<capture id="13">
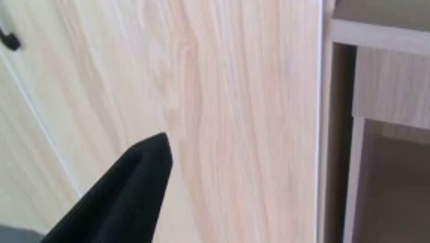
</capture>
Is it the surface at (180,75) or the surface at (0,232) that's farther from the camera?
the surface at (0,232)

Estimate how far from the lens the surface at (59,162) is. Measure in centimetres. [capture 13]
about 82.7 centimetres

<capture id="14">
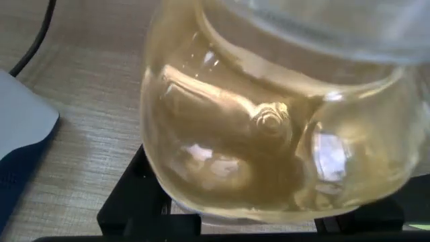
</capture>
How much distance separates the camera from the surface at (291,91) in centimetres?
about 18.6 centimetres

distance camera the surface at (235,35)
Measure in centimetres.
about 21.5 centimetres

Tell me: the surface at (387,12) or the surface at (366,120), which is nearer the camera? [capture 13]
the surface at (387,12)

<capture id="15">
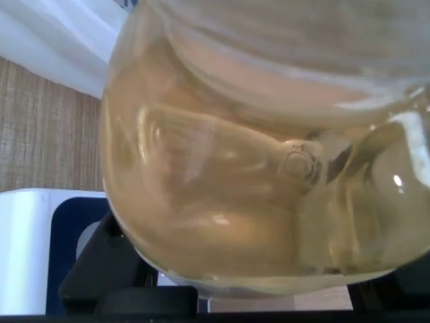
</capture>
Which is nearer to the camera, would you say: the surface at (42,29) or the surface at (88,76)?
the surface at (42,29)

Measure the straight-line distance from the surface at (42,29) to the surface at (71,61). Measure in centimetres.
about 2.6 centimetres

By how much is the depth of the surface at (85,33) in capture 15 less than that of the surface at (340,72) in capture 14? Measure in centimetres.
2.8 centimetres

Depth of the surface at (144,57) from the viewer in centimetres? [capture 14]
about 19.0 centimetres

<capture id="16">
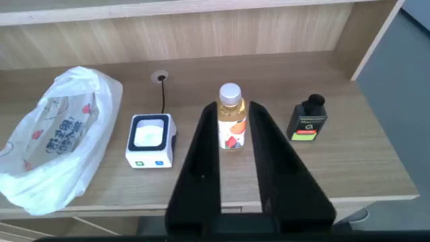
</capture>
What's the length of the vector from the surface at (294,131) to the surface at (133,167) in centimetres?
about 37.4 centimetres

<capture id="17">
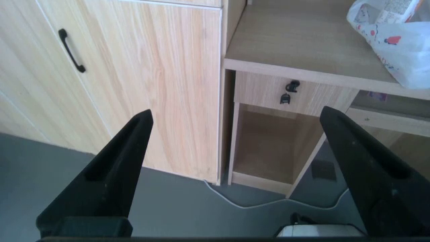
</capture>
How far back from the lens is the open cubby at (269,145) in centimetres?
about 97.9 centimetres

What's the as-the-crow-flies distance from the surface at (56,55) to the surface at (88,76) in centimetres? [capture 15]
about 2.4 centimetres

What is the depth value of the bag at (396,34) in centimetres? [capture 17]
about 41.3 centimetres

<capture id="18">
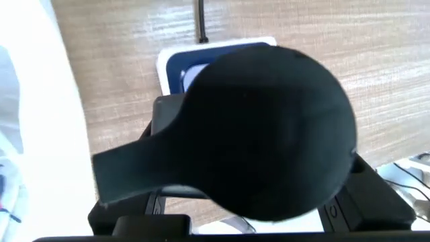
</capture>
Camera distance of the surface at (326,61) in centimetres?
about 25.3 centimetres

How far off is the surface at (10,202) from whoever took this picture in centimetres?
about 20.3 centimetres

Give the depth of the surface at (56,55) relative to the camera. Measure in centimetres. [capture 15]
about 18.9 centimetres

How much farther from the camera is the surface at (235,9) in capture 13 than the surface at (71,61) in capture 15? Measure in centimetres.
32.3 centimetres

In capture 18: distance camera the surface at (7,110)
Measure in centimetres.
about 19.3 centimetres

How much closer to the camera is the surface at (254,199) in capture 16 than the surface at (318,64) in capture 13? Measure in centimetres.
7.6 centimetres

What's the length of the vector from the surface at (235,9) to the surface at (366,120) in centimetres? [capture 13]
about 21.3 centimetres

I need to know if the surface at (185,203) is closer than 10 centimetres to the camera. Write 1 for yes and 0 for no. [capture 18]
0

